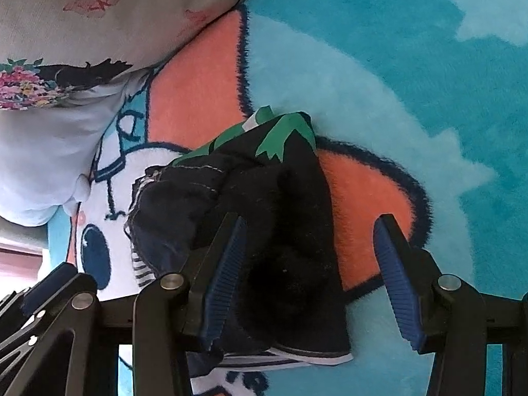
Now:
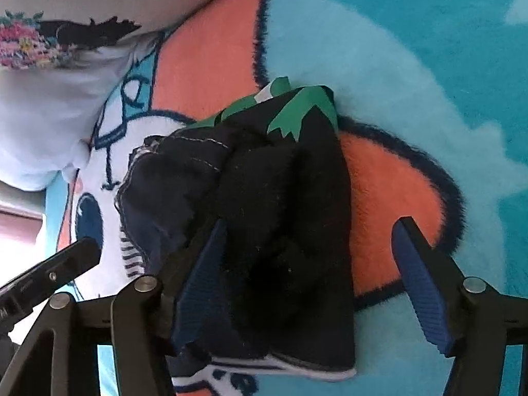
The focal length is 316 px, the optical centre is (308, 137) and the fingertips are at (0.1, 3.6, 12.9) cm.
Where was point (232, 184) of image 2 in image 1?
[230, 201]
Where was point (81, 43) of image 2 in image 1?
[78, 84]
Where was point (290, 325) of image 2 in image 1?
[293, 320]
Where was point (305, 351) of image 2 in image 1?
[306, 341]
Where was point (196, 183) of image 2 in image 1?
[198, 204]
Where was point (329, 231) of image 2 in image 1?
[316, 235]
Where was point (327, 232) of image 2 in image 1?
[315, 236]
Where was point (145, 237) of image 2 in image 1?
[155, 255]
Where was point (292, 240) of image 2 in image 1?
[286, 245]
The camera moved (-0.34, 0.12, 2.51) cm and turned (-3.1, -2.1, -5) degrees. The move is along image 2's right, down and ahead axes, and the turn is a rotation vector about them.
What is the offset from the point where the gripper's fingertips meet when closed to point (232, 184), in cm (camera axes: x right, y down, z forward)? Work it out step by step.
Match in image 1: (230, 201)
Lens distortion: small
Without the rotation = (230, 201) rotated by (3.1, 2.1, 5) degrees = (238, 177)
Disparity in y = 177 − 184 = -7 px, too small to triangulate
Estimated depth ≈ 12.8 cm
Right of the camera = (x − centre x) × depth / focal length = (232 − 308) × 12.8 / 316 = -3.1 cm
Down from the camera = (y − centre y) × depth / focal length = (184 − 137) × 12.8 / 316 = 1.9 cm
From the fingertips = (right, down, depth) − fingertips = (-3.1, 1.9, 12.8) − (0.1, 3.6, 12.9) = (-3.2, -1.7, -0.1) cm
Between the fingers? maybe
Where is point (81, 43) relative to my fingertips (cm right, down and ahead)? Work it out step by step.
Match in image 1: (78, 84)
Lens distortion: too large to triangulate
Estimated depth ≈ 21.3 cm
Right of the camera ≈ -19.8 cm
Down from the camera ≈ -8.2 cm
From the fingertips = (right, down, depth) − fingertips = (-19.8, -8.2, 21.3) − (0.1, 3.6, 12.9) = (-19.9, -11.8, 8.4) cm
Between the fingers? no
